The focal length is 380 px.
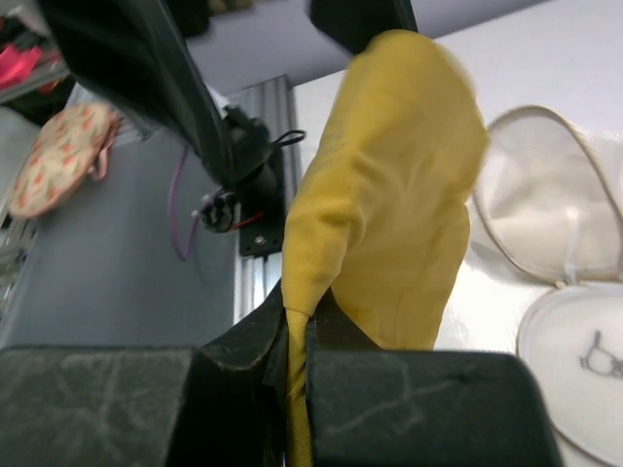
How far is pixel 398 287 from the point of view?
14.6cm

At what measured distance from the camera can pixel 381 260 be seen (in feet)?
0.441

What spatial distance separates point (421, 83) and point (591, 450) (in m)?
0.351

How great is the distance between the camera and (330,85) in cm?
69.0

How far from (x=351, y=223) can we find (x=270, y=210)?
0.454 m

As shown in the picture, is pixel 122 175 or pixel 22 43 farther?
pixel 22 43

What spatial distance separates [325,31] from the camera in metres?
0.174

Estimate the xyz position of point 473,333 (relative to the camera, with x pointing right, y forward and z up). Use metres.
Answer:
(0.156, 0.386, -0.103)

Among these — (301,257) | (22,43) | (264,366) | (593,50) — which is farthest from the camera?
(22,43)

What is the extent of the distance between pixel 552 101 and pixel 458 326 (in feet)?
1.138

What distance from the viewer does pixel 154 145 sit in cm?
74.9

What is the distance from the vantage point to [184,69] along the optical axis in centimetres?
11.1

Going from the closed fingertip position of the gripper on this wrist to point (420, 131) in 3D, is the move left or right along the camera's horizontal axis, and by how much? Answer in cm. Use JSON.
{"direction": "right", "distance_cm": 3.7}

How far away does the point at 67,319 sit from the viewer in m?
0.568

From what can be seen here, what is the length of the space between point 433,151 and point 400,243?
3.4 centimetres

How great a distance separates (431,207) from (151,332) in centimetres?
47.7

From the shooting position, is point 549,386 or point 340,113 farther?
point 549,386

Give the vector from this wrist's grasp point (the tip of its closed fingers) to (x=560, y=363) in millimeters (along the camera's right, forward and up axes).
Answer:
(227, 199, -103)

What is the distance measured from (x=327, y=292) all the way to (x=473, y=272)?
0.350 m

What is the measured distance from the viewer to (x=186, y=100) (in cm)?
11.4

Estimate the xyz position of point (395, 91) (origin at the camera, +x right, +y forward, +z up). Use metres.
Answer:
(0.022, 0.111, 0.041)

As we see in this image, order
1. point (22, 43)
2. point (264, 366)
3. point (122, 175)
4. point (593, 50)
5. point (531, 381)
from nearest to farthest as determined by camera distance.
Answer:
point (531, 381), point (264, 366), point (593, 50), point (122, 175), point (22, 43)

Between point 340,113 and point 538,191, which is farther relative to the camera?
point 538,191

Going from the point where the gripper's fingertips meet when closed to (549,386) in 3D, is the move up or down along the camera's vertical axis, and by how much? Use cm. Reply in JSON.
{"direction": "down", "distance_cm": 12.1}

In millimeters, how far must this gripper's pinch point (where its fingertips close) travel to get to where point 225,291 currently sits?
383

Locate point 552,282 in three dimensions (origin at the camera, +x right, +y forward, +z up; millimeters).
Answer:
(237, 386, -52)

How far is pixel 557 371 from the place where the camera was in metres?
0.345
